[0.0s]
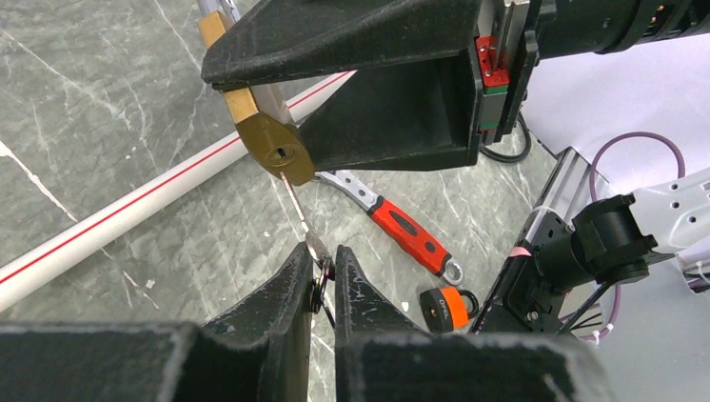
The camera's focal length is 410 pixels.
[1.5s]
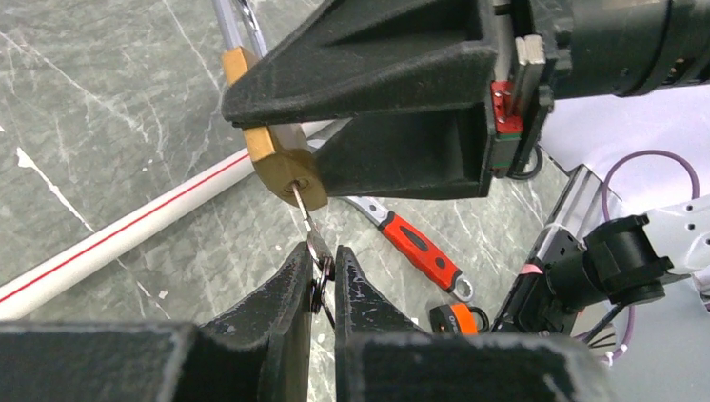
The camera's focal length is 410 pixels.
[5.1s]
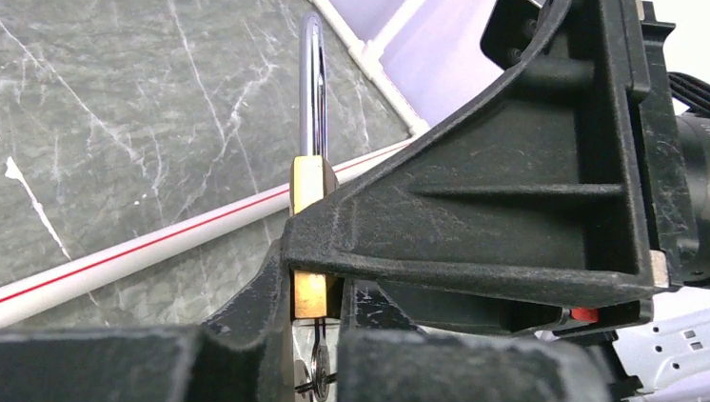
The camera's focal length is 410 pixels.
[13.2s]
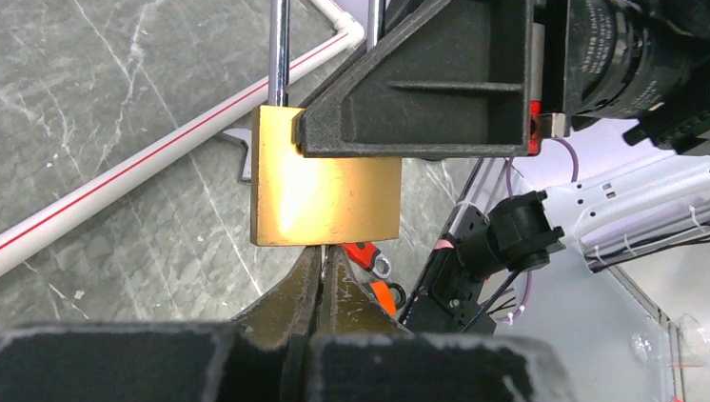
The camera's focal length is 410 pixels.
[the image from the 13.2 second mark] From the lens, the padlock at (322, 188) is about 14 centimeters away.
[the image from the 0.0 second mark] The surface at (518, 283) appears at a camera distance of 50 centimeters.
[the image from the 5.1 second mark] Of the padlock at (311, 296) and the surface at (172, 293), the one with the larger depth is the surface at (172, 293).
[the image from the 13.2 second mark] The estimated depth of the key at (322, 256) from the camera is 13 centimeters.
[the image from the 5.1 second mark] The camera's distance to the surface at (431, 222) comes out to 10 centimeters.
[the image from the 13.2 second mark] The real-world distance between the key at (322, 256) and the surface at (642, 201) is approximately 44 centimeters.
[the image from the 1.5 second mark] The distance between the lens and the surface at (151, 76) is 43 centimeters.
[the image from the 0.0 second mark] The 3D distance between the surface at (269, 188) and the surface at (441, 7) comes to 34 centimeters.
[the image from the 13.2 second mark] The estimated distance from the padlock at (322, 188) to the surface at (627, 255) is 80 centimeters.
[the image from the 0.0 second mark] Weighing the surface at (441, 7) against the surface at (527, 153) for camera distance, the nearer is the surface at (441, 7).
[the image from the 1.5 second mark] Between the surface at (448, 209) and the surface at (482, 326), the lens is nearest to the surface at (482, 326).
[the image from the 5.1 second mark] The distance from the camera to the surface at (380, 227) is 10 centimeters.
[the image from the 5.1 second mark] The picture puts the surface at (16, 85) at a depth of 35 centimeters.
